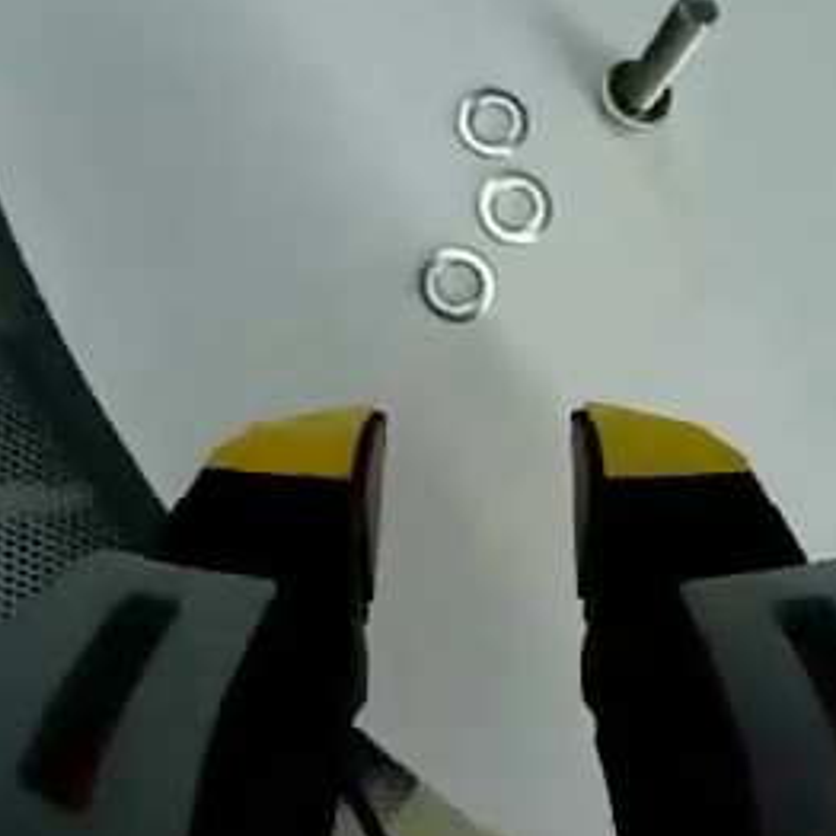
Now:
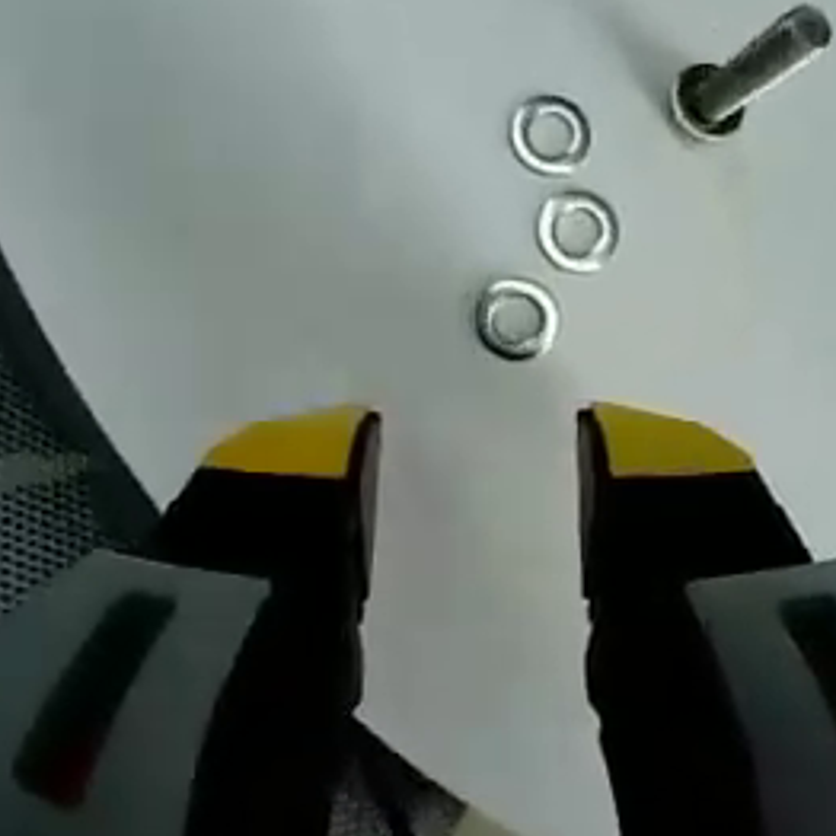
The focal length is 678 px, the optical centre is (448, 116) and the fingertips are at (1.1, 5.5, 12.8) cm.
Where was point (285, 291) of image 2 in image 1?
[256, 262]
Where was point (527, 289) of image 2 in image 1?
[466, 257]
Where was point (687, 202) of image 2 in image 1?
[618, 185]
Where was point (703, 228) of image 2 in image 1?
[633, 207]
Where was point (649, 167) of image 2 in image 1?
[582, 152]
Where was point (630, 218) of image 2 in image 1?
[563, 197]
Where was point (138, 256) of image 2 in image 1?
[131, 237]
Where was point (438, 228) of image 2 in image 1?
[389, 205]
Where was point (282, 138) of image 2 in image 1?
[259, 128]
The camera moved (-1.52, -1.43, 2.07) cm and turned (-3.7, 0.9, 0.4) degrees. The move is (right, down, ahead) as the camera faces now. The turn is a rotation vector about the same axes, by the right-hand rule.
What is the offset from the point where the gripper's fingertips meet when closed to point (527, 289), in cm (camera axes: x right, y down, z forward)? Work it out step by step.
Same point in image 1: (466, 257)
Lens distortion: small
Without the rotation = (466, 257) rotated by (3.7, -0.9, -0.4) degrees = (456, 212)
Shift in y = 212 − 289 = -77 px
Pixels from centre = 212 − 116 = 96 px
Depth = (focal length × move down − pixels from centre × move ahead) / shift = (678 × (-1.43) − 96 × 2.07) / (-77) = (-969.54 − 198.72) / (-77) = -1168.26 / (-77) = 15.2 cm
Right of the camera = (x − centre x) × depth / focal length = (527 − 448) × 15.2 / 678 = 1.8 cm
Down from the camera = (y − centre y) × depth / focal length = (289 − 116) × 15.2 / 678 = 3.9 cm
From the fingertips = (right, down, depth) − fingertips = (1.8, 3.9, 15.2) − (1.1, 5.5, 12.8) = (0.7, -1.6, 2.4) cm
Would the fingertips close on that exact spot? no
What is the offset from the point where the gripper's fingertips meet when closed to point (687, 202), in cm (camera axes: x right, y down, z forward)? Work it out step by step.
Same point in image 1: (618, 185)
Lens distortion: too large to triangulate
Depth by eye ≈ 15.6 cm
Right of the camera ≈ 5.8 cm
Down from the camera ≈ 2.1 cm
From the fingertips = (right, down, depth) − fingertips = (5.8, 2.1, 15.6) − (1.1, 5.5, 12.8) = (4.7, -3.4, 2.8) cm
Would the fingertips close on that exact spot? no
